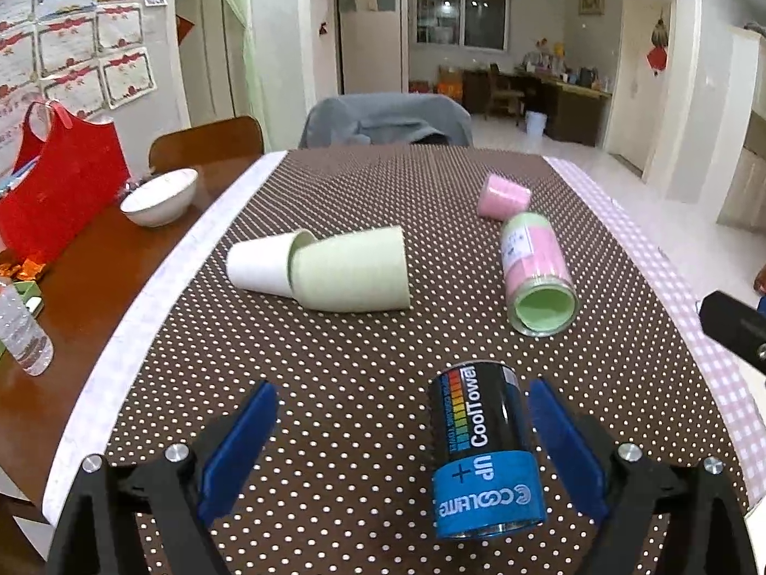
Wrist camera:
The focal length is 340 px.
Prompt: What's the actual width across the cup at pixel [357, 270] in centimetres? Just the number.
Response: 7.1

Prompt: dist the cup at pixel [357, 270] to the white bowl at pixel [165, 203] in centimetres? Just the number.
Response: 42.5

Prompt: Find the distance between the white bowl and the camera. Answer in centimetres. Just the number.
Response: 46.2

